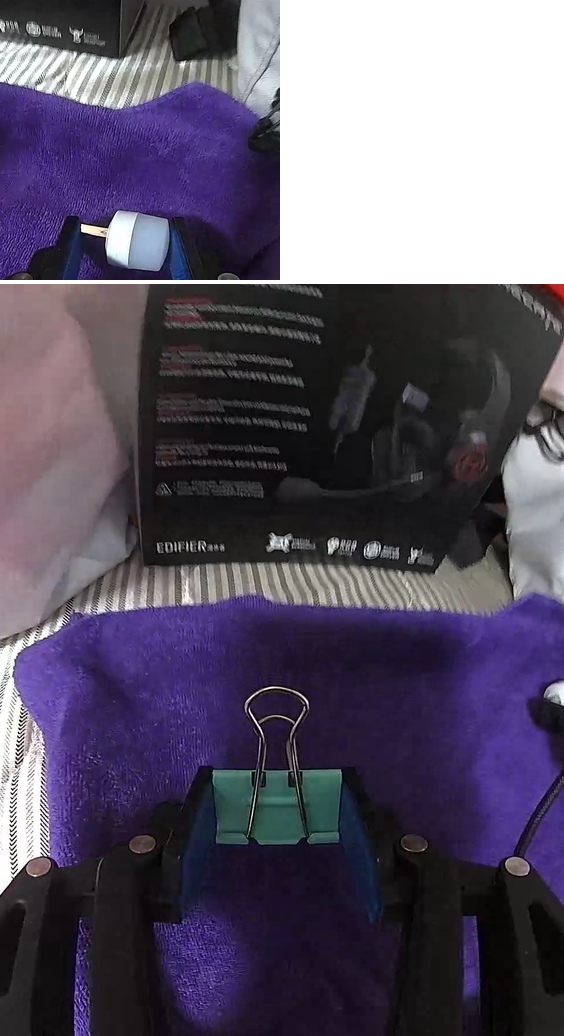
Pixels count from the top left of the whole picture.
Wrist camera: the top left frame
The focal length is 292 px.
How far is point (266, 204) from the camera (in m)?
0.106
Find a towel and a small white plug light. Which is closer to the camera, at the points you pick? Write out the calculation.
Towel: at (4, 169), depth ≈ 14.5 cm
Small white plug light: at (138, 247), depth ≈ 10.4 cm
Depths: 10.4 < 14.5
Answer: small white plug light
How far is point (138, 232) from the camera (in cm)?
10.5
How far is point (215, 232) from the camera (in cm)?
12.0
